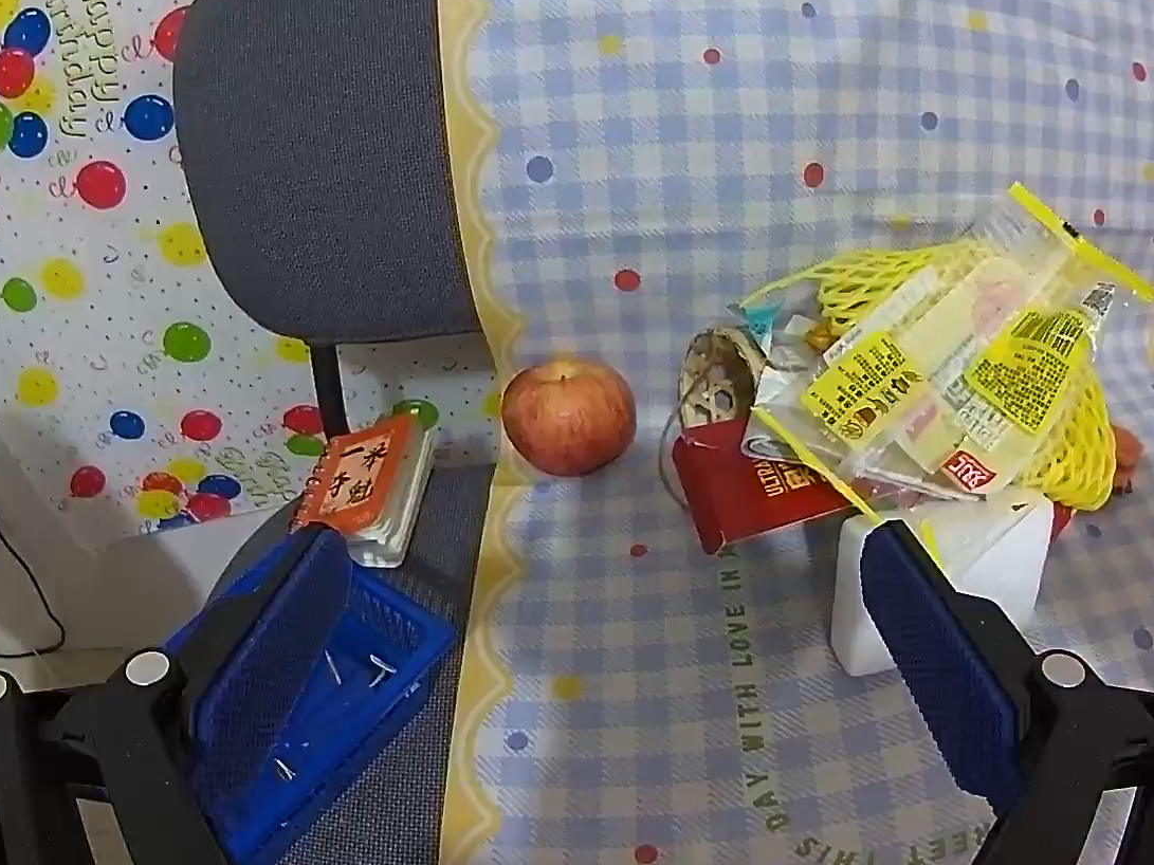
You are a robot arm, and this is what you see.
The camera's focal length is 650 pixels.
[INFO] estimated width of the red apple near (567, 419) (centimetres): 8.1
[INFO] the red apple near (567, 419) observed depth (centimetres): 37.8
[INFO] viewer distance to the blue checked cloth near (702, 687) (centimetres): 27.2
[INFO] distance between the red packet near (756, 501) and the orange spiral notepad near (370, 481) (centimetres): 23.0
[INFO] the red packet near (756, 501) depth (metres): 0.272
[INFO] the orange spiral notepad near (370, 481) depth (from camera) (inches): 14.7
